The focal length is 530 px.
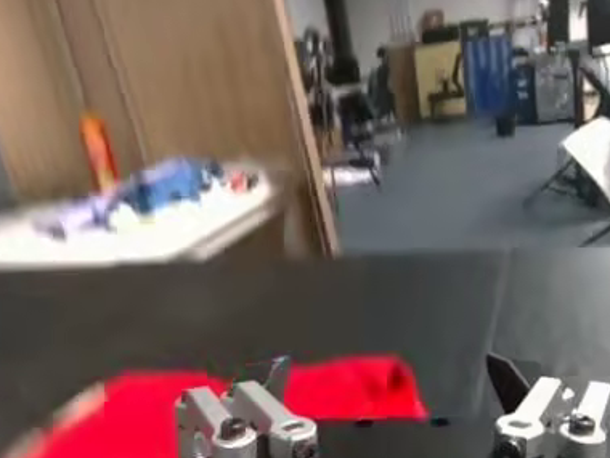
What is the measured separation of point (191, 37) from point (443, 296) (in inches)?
51.38

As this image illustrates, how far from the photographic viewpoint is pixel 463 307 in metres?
0.394

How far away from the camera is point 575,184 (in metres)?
3.149

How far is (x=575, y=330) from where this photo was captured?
0.345 m

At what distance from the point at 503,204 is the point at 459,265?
283.2cm

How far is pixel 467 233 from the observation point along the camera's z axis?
268.9 centimetres

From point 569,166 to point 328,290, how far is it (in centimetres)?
359.8

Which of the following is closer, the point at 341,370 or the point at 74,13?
the point at 341,370

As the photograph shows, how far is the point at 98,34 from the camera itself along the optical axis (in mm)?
1563

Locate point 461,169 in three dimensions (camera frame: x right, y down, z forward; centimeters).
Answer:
(117.9, -44.6, 388.9)

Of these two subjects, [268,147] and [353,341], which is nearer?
[353,341]

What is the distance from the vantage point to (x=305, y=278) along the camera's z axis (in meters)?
0.472

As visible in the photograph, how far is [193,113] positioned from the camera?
5.162 ft

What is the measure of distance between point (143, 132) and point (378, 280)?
1.331 meters

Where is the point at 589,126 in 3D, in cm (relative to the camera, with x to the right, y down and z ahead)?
(169.6, -61.4, 299.0)

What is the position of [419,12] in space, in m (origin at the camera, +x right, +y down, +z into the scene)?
(1.369, -2.569, 6.224)

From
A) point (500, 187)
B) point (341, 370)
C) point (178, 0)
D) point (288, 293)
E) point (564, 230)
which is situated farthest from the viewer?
point (500, 187)

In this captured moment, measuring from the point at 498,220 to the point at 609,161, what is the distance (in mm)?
780

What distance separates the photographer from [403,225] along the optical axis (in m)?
2.905

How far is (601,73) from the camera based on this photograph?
3.229m

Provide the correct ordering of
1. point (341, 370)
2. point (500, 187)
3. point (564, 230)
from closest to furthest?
point (341, 370), point (564, 230), point (500, 187)

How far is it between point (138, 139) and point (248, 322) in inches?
52.56

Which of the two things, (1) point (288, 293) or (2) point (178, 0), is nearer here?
(1) point (288, 293)
